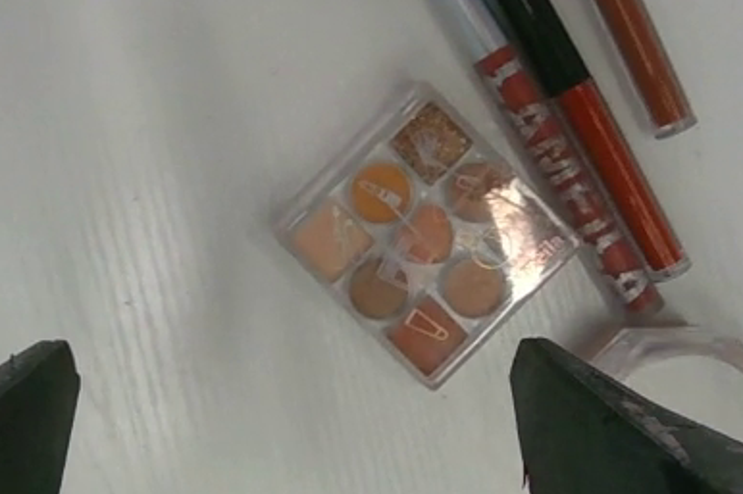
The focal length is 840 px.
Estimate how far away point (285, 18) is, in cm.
25.3
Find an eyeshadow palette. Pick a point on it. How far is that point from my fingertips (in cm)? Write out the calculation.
Where the fingertips would meet: pixel (293, 358), depth ≈ 14.9 cm
Eyeshadow palette: pixel (418, 227), depth ≈ 25.2 cm
Ahead = object depth − fingertip depth = 25.2 − 14.9 = 10.3 cm
Right of the fingertips ≈ 3.7 cm
Down from the fingertips ≈ -2.7 cm
Total distance = √(ahead² + right² + down²) = √(10.3² + 3.7² + (-2.7)²) = 11.3 cm
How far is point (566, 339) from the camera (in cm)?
26.2
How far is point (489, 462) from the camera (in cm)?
26.4
